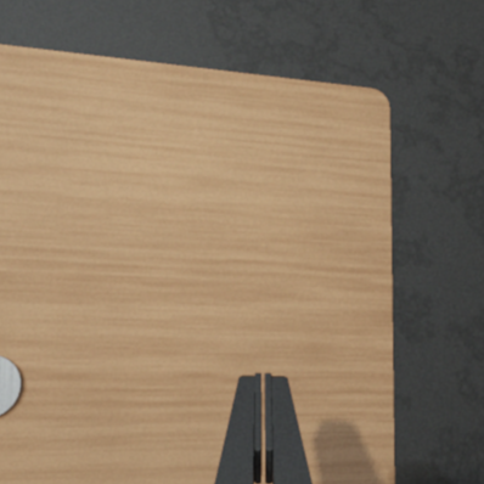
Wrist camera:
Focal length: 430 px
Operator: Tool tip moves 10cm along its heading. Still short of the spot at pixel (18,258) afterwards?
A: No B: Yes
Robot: A: No
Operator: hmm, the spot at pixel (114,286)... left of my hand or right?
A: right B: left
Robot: B: left
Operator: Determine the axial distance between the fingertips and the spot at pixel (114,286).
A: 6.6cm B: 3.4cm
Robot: A: 6.6cm
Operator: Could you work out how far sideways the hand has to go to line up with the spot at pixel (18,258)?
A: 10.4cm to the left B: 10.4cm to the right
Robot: A: 10.4cm to the left
